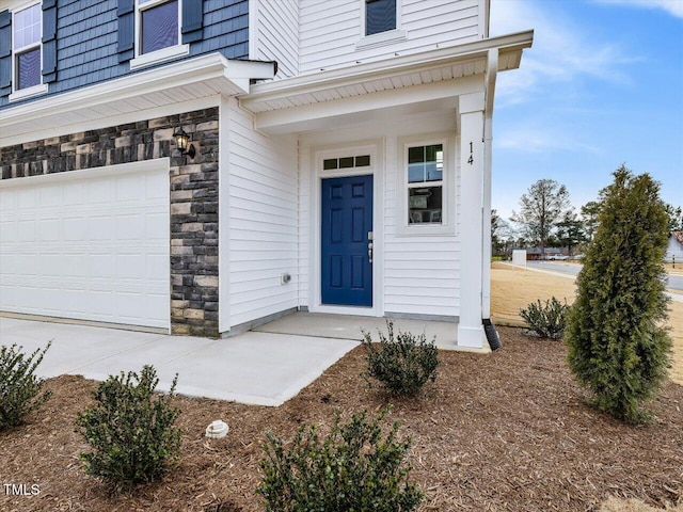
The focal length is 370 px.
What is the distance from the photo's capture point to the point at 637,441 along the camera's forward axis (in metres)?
1.91

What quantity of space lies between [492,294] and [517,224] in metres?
33.9

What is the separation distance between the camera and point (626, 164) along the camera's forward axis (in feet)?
7.25

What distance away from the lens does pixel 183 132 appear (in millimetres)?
4184

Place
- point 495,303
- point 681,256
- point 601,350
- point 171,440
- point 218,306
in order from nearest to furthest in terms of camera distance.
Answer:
point 171,440
point 601,350
point 218,306
point 495,303
point 681,256

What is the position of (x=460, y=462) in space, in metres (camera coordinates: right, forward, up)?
(0.55, 1.74, -0.96)

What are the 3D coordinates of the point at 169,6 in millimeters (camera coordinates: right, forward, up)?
(-2276, 4930, 3290)

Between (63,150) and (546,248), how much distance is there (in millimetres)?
38637

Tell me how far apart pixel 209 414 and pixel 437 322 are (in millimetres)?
3248

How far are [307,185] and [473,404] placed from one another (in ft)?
13.2

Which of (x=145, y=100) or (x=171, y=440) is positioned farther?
(x=145, y=100)

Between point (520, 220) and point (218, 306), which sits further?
point (520, 220)

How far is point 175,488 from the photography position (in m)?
1.60

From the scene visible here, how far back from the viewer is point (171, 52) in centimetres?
480

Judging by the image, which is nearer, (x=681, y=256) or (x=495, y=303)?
(x=495, y=303)

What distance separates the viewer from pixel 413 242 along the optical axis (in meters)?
5.02

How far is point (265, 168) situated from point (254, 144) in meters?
0.33

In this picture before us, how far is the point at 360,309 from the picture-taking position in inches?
209

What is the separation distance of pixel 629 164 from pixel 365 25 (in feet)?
14.6

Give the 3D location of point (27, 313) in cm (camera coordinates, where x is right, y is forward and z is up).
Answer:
(-466, 554, -85)

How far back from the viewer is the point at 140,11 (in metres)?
5.04

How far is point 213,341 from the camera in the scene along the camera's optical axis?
4.02 metres

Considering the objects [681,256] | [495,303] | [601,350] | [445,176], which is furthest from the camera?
[681,256]
